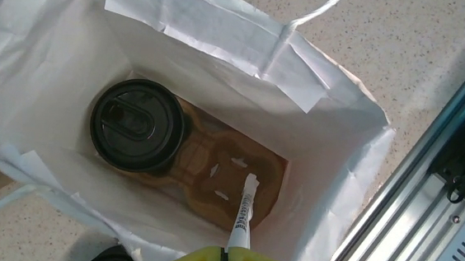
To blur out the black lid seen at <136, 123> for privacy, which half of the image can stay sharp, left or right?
right
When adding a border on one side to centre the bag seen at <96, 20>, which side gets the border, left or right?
left
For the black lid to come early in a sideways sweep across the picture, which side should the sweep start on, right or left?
left
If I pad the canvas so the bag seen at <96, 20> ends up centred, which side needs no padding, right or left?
right
